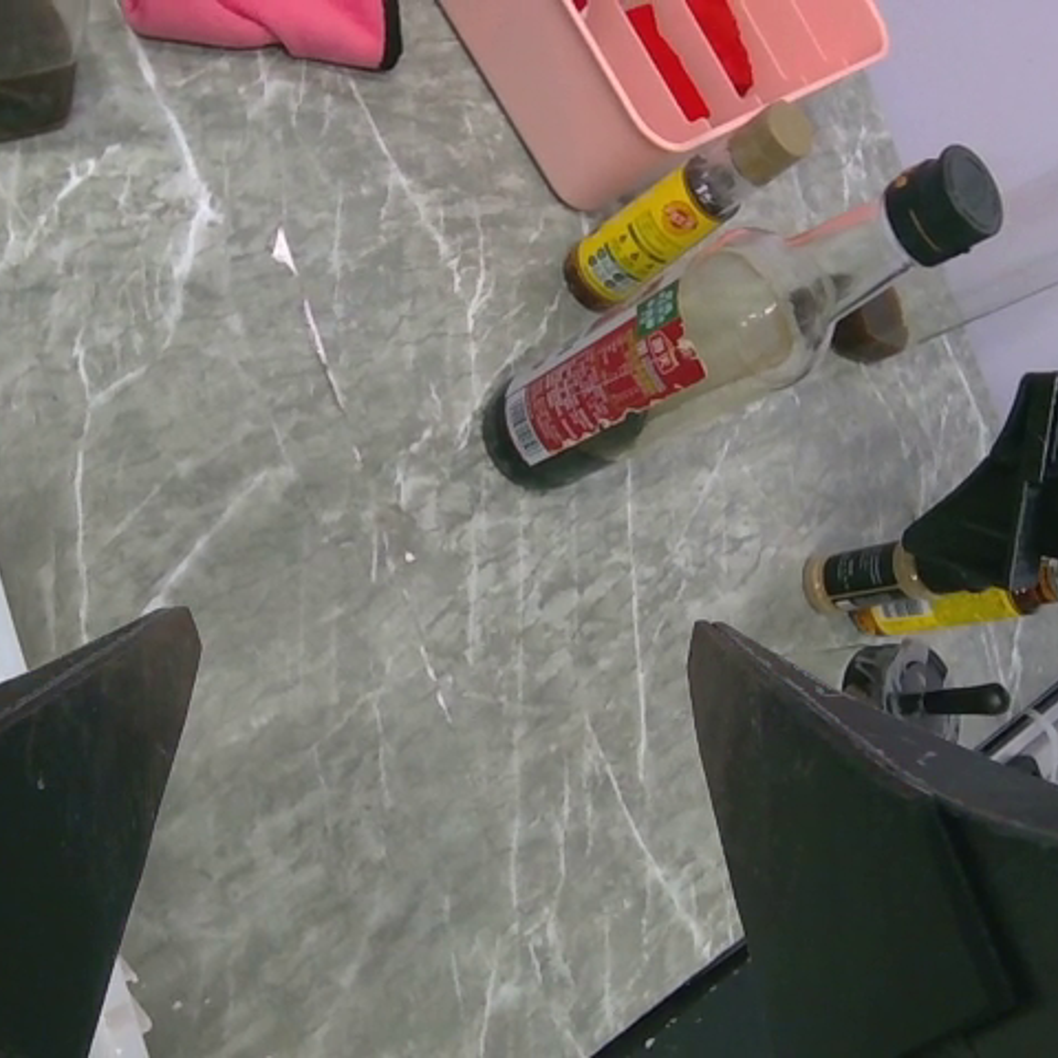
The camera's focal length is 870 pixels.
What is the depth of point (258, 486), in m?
0.39
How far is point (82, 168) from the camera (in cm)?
37.9
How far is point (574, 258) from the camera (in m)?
0.50
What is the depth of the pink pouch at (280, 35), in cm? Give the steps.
Real span ≈ 13.1 cm
Edges: (144, 35), (400, 35)
Span in pixels = 400 - 144 = 256 px
Distance = focal length × real span / span in pixels = 870 × 13.1 / 256 = 44.5 cm
